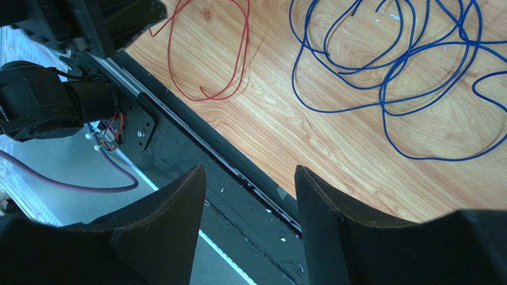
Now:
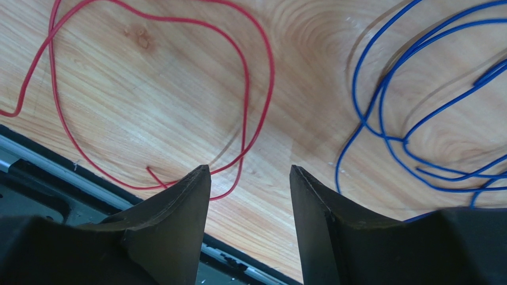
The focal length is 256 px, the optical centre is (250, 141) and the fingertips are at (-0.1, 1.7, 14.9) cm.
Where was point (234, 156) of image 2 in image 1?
[241, 74]
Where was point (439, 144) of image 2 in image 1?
[347, 54]
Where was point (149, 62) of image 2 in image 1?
[208, 25]
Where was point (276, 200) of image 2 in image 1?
[265, 106]
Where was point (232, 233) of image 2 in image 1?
[241, 138]
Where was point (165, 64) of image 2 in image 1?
[214, 25]
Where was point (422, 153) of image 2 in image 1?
[339, 61]
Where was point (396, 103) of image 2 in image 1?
[317, 31]
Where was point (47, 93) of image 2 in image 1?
[165, 46]
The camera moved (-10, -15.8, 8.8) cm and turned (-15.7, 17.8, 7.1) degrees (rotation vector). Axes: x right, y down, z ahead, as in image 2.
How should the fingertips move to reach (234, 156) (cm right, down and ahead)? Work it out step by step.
In image 1: (241, 74)
Lens distortion: small
Without the rotation = (241, 74) rotated by (15.7, -17.8, -7.1) degrees = (136, -10)
Disparity in y = -10 - 156 = -166 px
Pixels from centre = -10 - 141 = -151 px
Depth = (focal length × move down - pixels from centre × move ahead) / disparity = (256 × (-15.8) - (-151) × 8.8) / (-166) = (-4044.8 - (-1328.8)) / (-166) = -2716 / (-166) = 16.4 cm
Right of the camera = (x - centre x) × depth / focal length = (234 - 250) × 16.4 / 256 = -1.0 cm
Down from the camera = (y - centre y) × depth / focal length = (156 - 141) × 16.4 / 256 = 1.0 cm
From the fingertips = (right, down, depth) - fingertips = (-1.0, 1.0, 16.4) - (-0.1, 1.7, 14.9) = (-0.9, -0.7, 1.5) cm
Between the fingers? maybe
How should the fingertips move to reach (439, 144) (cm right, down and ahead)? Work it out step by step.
In image 1: (347, 54)
Lens distortion: small
Without the rotation = (347, 54) rotated by (15.7, -17.8, -7.1) degrees = (254, -34)
Disparity in x = 254 - 439 = -185 px
Pixels from centre = 254 - 250 = 4 px
Depth = (focal length × move right - pixels from centre × move ahead) / disparity = (256 × (-10) - 4 × 8.8) / (-185) = (-2560 - 35.2) / (-185) = -2595.2 / (-185) = 14.0 cm
Right of the camera ≈ 10.5 cm
Down from the camera ≈ 0.2 cm
From the fingertips = (right, down, depth) - fingertips = (10.5, 0.2, 14.0) - (-0.1, 1.7, 14.9) = (10.6, -1.5, -0.9) cm
Between the fingers? no
